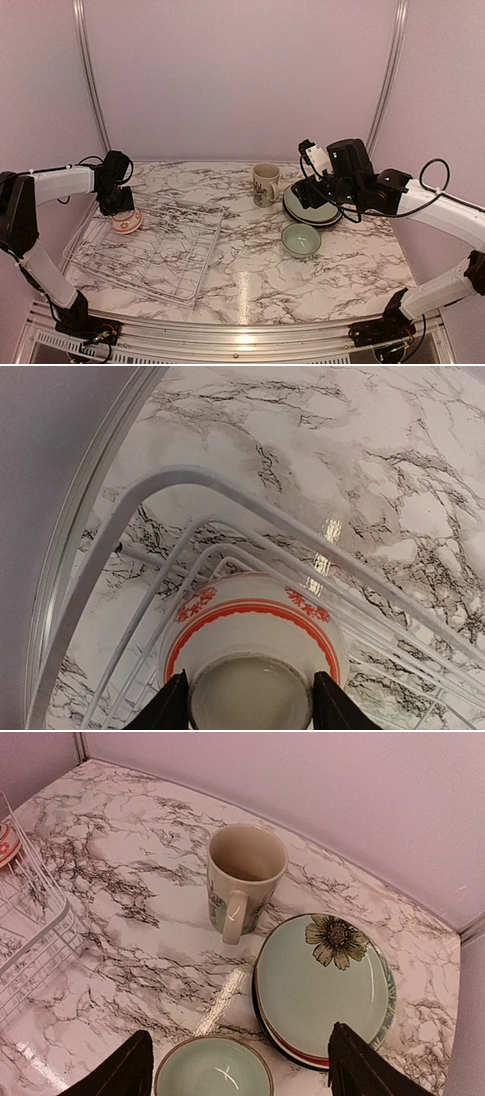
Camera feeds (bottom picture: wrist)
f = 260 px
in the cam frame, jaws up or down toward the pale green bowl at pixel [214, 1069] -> down
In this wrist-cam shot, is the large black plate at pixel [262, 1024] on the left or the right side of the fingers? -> right
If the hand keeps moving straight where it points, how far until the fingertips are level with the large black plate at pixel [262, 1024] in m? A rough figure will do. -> approx. 0.14 m
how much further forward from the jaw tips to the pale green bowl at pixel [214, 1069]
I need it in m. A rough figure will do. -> approx. 0.09 m
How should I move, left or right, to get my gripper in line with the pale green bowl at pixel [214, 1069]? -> left
